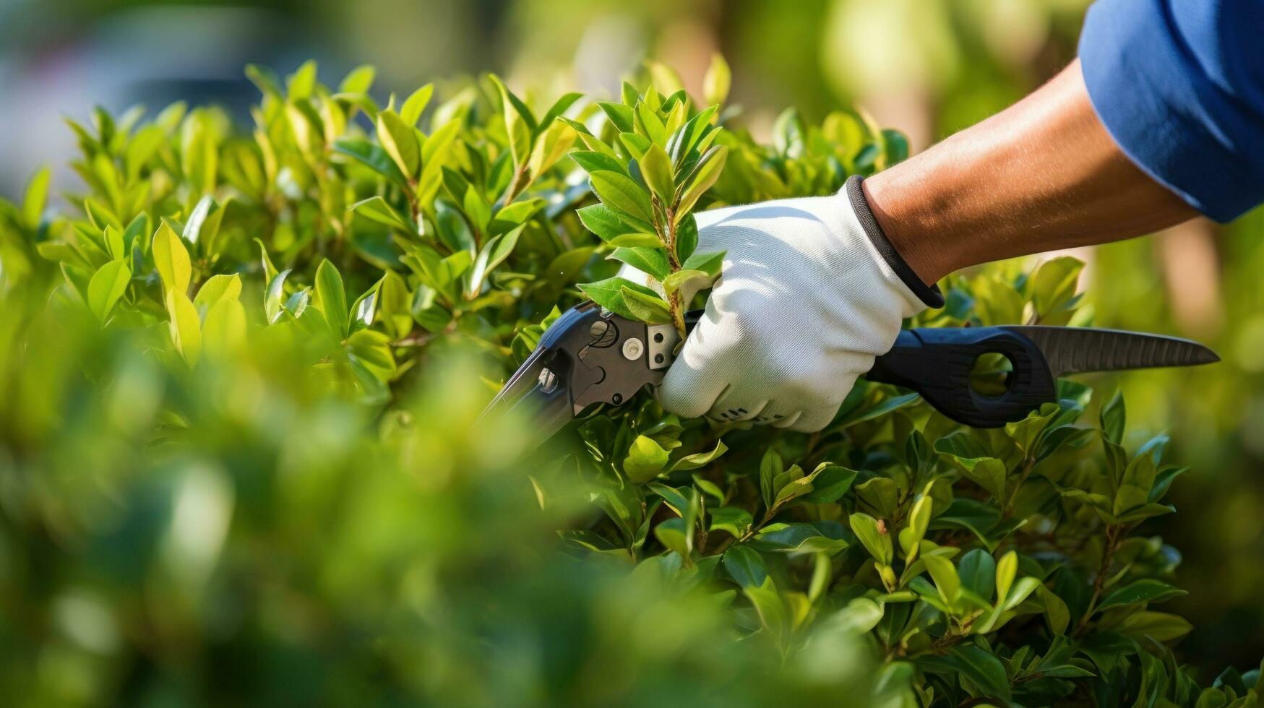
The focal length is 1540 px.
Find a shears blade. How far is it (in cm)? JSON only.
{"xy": [1112, 350], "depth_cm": 85.7}
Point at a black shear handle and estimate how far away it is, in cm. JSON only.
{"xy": [953, 365], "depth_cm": 82.5}
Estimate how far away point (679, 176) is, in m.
0.75
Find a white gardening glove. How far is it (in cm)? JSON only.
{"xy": [793, 311], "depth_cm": 82.3}
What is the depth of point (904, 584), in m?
0.73
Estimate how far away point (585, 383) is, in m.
0.78
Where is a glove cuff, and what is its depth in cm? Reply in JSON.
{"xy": [886, 245], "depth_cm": 83.8}
